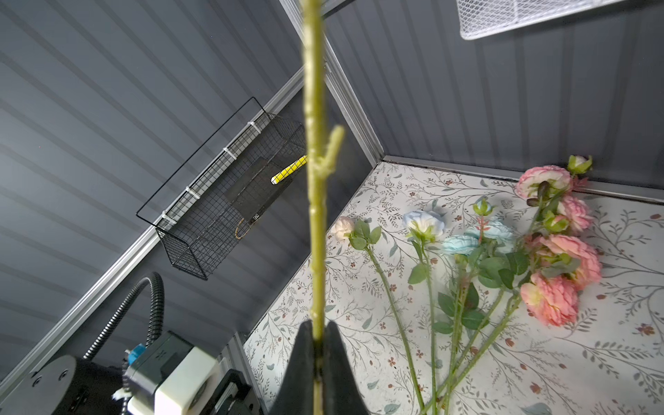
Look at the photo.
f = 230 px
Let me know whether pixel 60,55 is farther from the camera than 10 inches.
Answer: Yes
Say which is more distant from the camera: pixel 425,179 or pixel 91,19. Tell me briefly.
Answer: Pixel 425,179, by depth.
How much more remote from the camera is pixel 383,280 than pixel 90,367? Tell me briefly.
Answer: I'd say 14.0 inches.
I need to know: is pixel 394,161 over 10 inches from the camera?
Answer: Yes
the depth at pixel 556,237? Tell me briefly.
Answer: Depth: 14.1 inches.
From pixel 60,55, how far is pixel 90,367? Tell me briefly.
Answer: Estimated: 19.9 inches.
